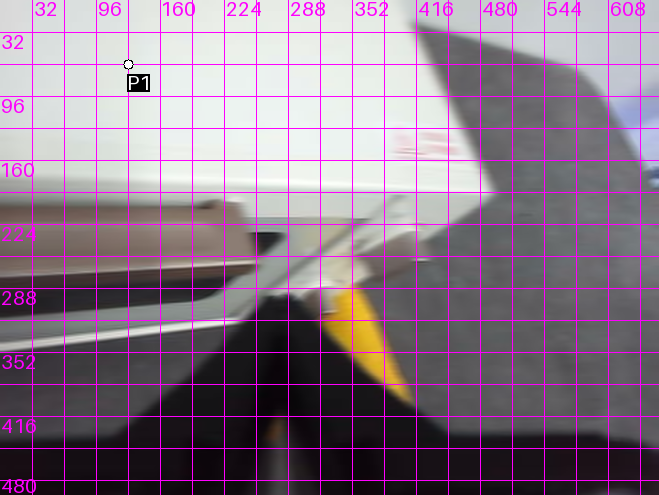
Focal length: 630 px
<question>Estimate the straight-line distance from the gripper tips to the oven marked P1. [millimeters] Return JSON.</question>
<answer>{"result_mm": 140}</answer>
